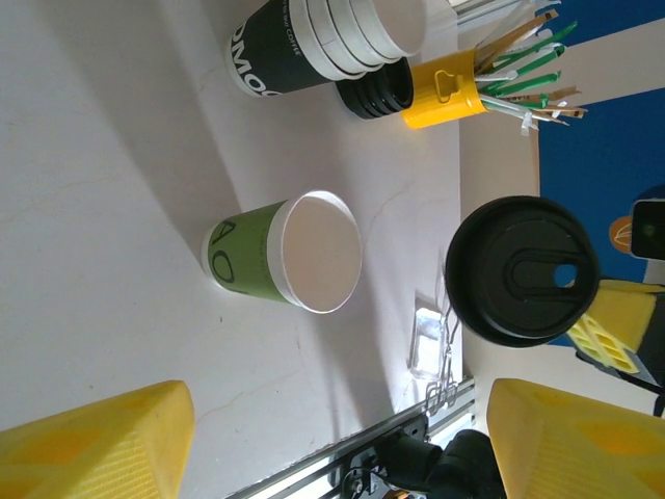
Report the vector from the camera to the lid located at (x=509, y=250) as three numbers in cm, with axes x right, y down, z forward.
(9.7, 0.1, 22.3)
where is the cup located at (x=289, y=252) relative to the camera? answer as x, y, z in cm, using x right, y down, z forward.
(-2.8, 0.2, 26.4)
